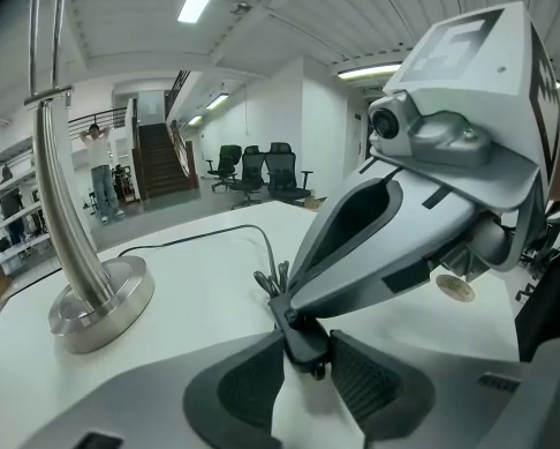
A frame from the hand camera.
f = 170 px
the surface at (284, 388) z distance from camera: 0.088 m
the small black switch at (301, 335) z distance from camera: 0.080 m
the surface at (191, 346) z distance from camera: 0.122 m
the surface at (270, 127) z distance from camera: 3.477 m
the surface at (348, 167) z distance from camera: 4.097 m
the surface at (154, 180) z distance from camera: 4.438 m
